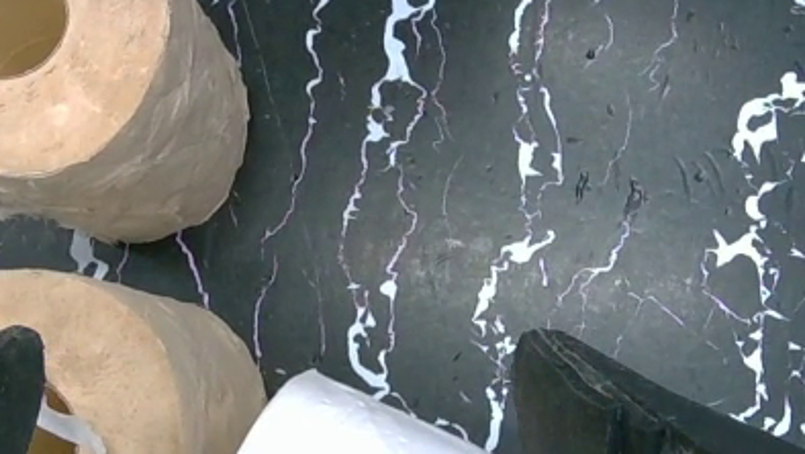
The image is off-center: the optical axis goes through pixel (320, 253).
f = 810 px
Query: How far is the tan roll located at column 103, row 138 from the fingertips along the camera's axes (x right, y up, z backward)? Express x, y, z in centimeters as the signed offset from the fingertips to it.
Result: (-6.1, 5.3, -10.7)
